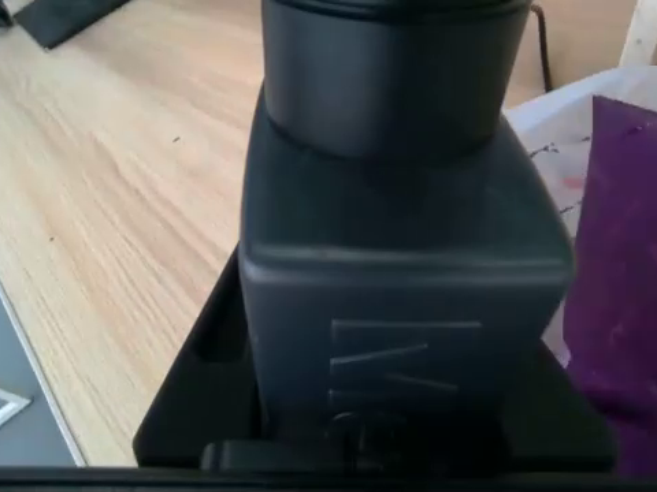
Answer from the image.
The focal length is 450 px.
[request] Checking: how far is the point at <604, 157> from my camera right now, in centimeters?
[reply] The depth is 17.1 cm.
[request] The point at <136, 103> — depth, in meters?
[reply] The camera is 0.480 m from the point at <136, 103>.
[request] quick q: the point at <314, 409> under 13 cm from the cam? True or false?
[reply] True.
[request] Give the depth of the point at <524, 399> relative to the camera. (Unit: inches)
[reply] Its depth is about 3.0 in.
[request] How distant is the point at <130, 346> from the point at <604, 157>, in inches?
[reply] Roughly 11.0 in.
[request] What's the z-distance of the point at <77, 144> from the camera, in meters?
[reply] Depth: 0.461 m.
